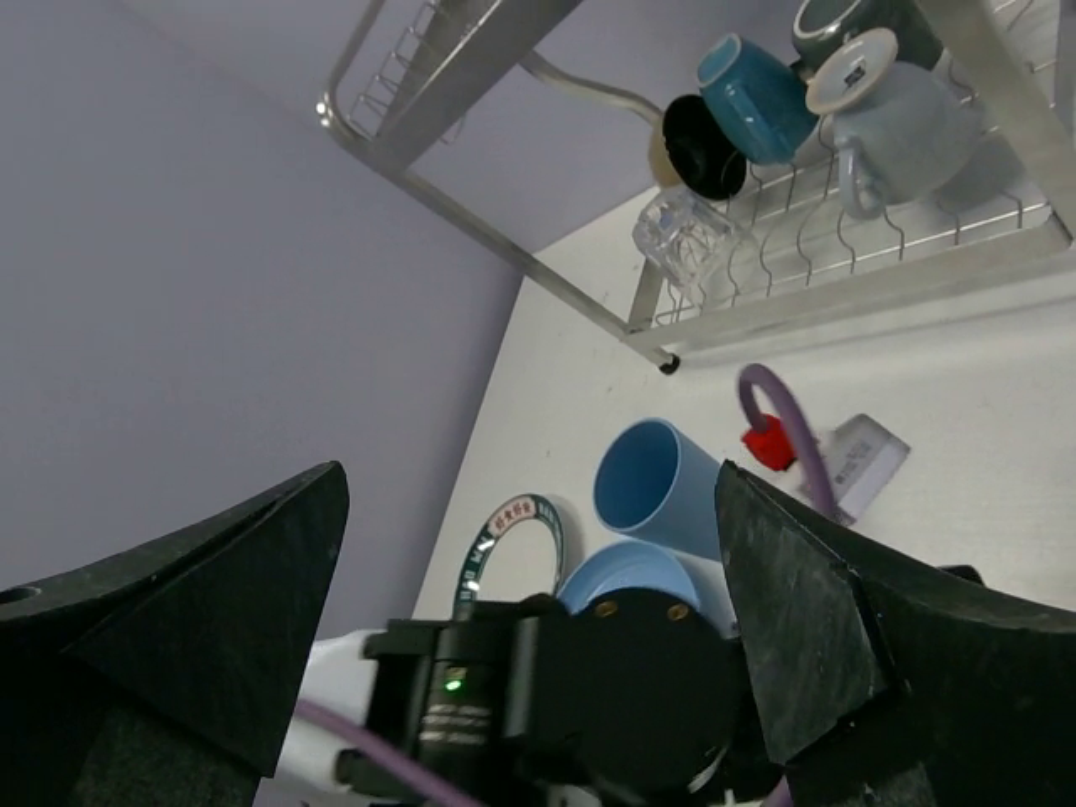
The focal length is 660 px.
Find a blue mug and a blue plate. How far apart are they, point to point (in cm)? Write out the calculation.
Blue mug: at (752, 93), depth: about 57.1 cm
Blue plate: at (629, 564), depth: about 60.5 cm
Gap across the image: about 43.0 cm
Depth gap = 60.5 - 57.1 = 3.4 cm
Straight-line distance = sqrt(gap across the image^2 + depth gap^2) = sqrt(43.0^2 + 3.4^2) = 43.1 cm
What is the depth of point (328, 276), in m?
0.961
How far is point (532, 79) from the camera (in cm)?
79.7
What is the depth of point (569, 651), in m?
0.200
